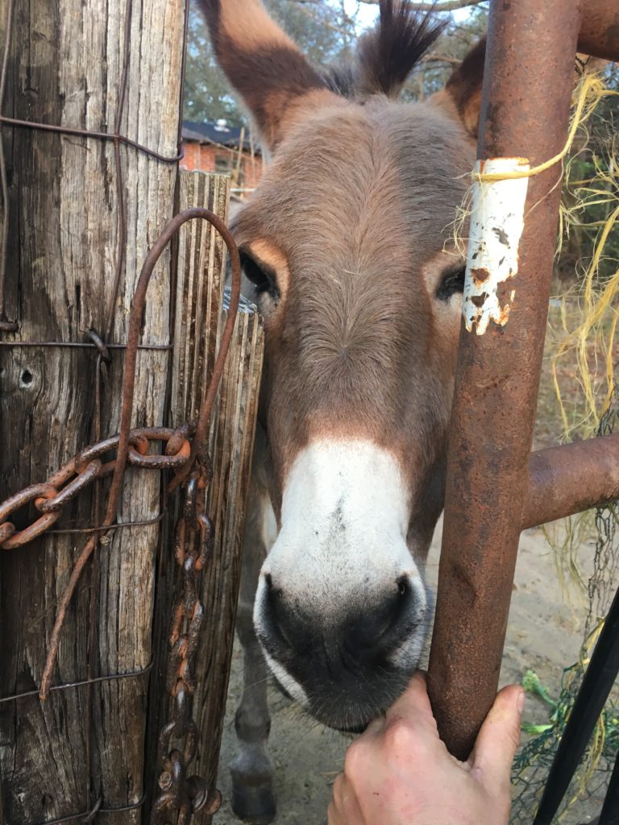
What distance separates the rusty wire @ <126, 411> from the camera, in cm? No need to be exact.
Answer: about 49cm
